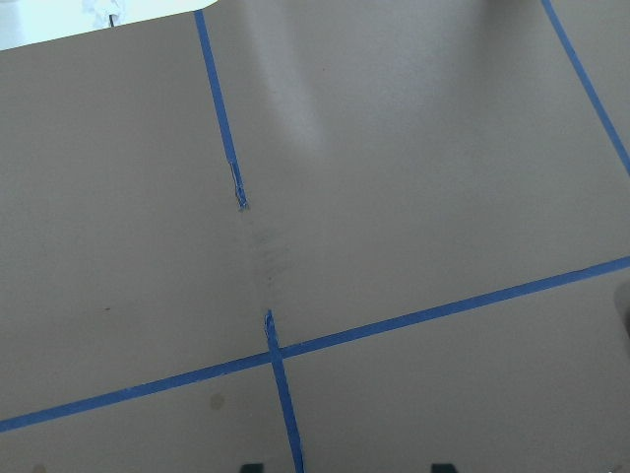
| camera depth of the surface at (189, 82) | 20 in |
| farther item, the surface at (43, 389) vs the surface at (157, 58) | the surface at (157, 58) |
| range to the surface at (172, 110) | 19 in |
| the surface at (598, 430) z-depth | 16 in |
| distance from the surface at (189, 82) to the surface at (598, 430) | 21 in |
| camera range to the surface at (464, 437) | 16 in |
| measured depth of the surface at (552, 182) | 19 in |
